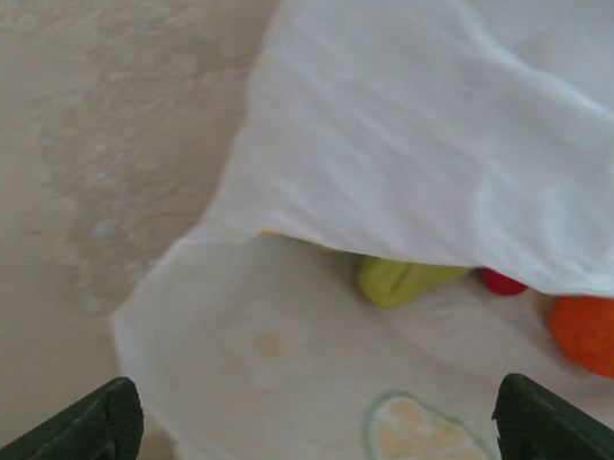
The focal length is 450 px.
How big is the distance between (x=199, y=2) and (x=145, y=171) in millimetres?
141

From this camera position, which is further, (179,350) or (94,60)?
(94,60)

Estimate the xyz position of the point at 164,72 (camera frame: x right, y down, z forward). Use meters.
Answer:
(-0.088, -0.097, 0.279)

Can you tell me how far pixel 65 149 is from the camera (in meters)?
0.240

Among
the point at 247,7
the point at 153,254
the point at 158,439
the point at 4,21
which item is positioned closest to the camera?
the point at 158,439

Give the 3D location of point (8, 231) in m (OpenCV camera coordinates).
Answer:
(-0.144, 0.001, 0.215)

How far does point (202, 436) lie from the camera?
0.199 meters

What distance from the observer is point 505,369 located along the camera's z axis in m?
0.254

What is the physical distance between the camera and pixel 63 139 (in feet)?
0.796

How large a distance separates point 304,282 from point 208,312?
0.054 meters

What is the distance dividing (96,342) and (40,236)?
6.0 cm

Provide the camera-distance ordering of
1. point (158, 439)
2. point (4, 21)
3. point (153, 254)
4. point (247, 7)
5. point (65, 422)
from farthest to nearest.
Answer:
point (247, 7) → point (4, 21) → point (153, 254) → point (158, 439) → point (65, 422)

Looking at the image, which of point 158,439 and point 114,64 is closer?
point 158,439

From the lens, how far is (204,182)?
0.834ft

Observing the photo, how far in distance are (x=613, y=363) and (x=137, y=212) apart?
271 millimetres

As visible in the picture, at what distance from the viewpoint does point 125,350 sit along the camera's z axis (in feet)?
0.676

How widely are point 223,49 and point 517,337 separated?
0.261m

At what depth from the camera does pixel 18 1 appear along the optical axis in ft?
0.896

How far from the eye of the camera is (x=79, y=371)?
197 millimetres

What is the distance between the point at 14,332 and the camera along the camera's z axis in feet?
0.647

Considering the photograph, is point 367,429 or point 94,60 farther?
point 94,60

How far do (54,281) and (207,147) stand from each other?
0.109 m

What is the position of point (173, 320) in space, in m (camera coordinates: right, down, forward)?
(-0.065, 0.044, 0.217)
